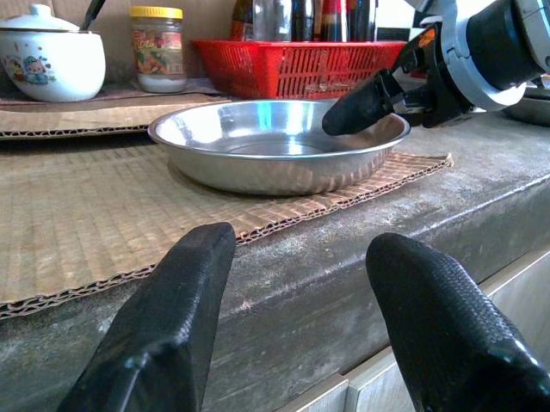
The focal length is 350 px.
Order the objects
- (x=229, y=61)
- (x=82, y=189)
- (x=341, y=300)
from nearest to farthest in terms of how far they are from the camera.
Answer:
(x=341, y=300)
(x=82, y=189)
(x=229, y=61)

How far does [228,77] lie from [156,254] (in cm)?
46.8

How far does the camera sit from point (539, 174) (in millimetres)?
255

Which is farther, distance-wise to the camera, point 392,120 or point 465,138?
point 465,138

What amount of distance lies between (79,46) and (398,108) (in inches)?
15.56

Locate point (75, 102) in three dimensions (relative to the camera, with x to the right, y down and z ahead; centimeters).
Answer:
(-25.6, -13.3, 45.1)

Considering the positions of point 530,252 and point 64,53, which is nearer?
point 530,252

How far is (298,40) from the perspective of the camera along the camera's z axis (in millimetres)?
522

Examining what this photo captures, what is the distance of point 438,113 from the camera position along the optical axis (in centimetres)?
21.5

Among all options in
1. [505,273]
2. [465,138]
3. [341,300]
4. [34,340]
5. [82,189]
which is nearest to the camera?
[34,340]

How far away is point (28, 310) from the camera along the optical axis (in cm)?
11.1

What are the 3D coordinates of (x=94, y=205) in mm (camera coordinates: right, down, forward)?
(-93, 0, 181)

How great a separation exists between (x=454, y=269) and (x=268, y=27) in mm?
487

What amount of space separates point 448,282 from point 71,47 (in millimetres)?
489

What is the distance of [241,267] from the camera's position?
5.66 inches

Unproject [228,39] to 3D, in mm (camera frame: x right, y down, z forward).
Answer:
(-76, -275, 576)

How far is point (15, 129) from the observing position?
297mm

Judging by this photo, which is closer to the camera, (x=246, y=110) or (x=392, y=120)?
(x=392, y=120)

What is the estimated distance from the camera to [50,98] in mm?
435

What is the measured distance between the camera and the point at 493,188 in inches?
8.90

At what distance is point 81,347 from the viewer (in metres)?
0.109

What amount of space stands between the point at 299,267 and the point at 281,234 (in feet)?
0.077

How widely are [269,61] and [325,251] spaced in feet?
1.176
